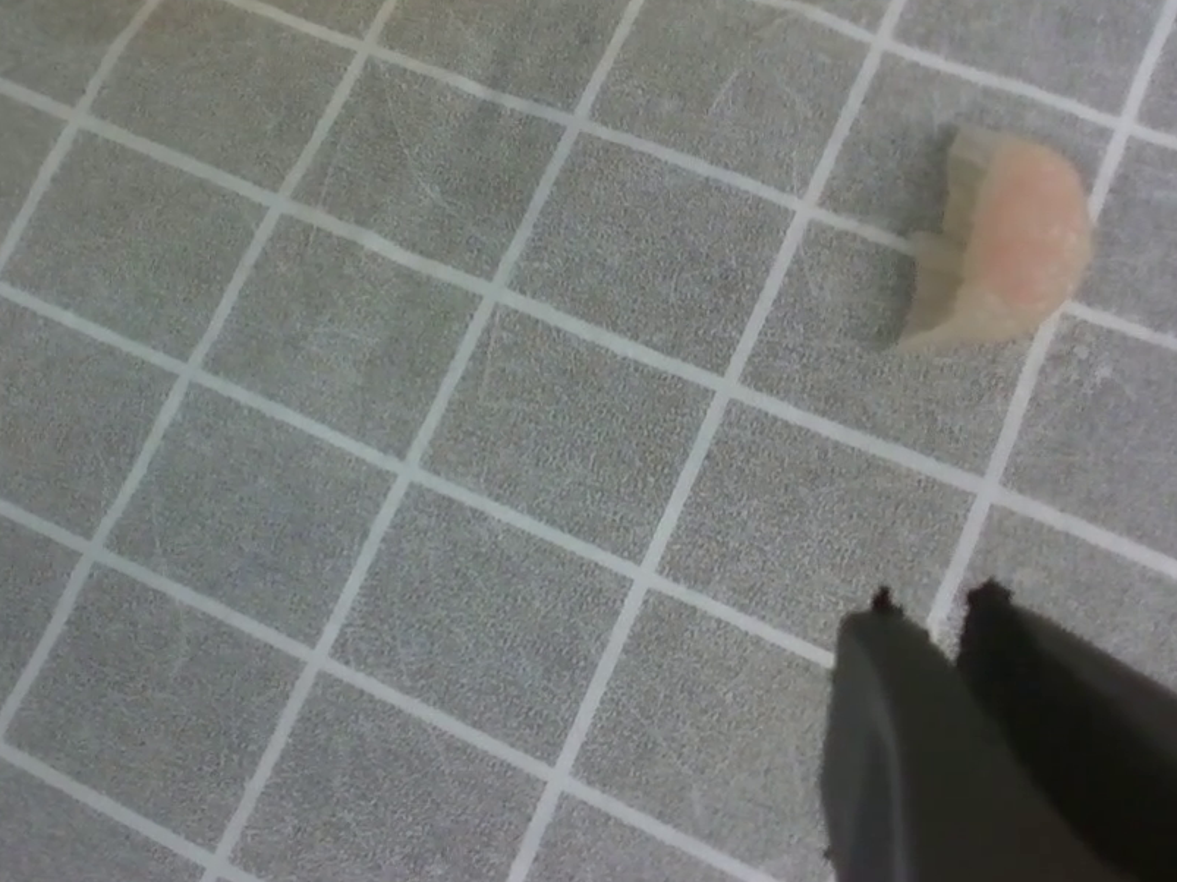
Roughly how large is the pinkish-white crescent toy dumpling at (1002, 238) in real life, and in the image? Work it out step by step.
True size ≈ 3.9 cm
Edge pixels: (991, 341), (1014, 136)
Size in the image = sqrt((1014 - 991)^2 + (341 - 136)^2) = 206 px
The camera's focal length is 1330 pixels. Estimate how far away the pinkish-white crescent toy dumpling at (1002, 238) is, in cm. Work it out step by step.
Depth = focal length * true size / size in the image = 1330 * 3.9 / 206 = 25.2 cm
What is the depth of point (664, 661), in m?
0.240
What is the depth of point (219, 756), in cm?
24.4
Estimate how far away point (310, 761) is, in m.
0.242
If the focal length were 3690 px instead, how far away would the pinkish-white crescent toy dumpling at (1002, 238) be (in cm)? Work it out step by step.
Depth = focal length * true size / size in the image = 3690 * 3.9 / 206 = 69.9 cm
